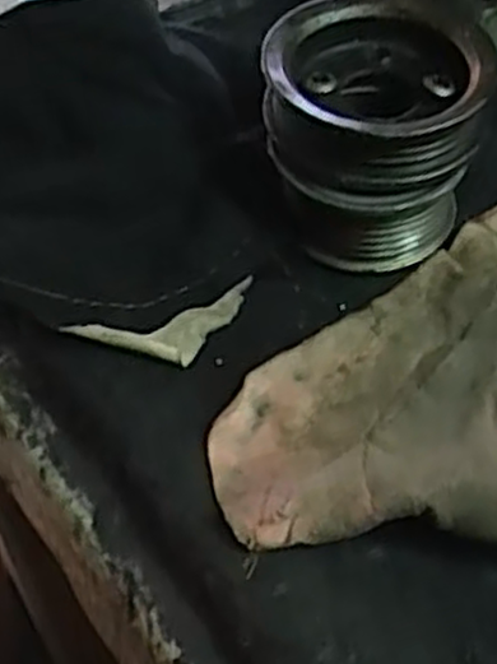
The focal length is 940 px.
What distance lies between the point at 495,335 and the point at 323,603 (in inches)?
3.92

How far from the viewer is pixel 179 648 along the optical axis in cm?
25.0

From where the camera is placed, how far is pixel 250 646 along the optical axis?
0.235 meters

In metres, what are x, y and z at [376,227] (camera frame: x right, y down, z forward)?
(0.041, -0.033, 0.301)

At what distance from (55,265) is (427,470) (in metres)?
0.127

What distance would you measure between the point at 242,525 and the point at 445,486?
0.175 ft

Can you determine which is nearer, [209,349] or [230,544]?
[230,544]

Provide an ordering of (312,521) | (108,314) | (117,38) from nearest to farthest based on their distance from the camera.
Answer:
(312,521) → (108,314) → (117,38)

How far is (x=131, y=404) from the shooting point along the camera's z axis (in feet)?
0.905

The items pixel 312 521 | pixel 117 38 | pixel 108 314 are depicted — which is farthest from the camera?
pixel 117 38

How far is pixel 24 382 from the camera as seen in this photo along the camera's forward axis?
30.6 cm

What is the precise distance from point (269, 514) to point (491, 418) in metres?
0.070

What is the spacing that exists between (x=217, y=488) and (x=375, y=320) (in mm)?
77

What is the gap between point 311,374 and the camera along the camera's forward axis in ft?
0.925

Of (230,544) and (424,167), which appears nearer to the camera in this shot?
(230,544)

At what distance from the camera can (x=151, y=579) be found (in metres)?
0.262

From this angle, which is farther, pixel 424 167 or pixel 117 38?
pixel 117 38

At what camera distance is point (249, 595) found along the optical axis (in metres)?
0.238

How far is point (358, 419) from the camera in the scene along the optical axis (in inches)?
10.55

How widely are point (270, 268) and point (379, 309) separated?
3.9 centimetres

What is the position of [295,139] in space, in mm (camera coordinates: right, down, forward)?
(15, -59, 288)

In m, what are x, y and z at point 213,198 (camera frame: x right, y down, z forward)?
(-0.011, -0.044, 0.311)

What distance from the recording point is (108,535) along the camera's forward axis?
0.891 feet
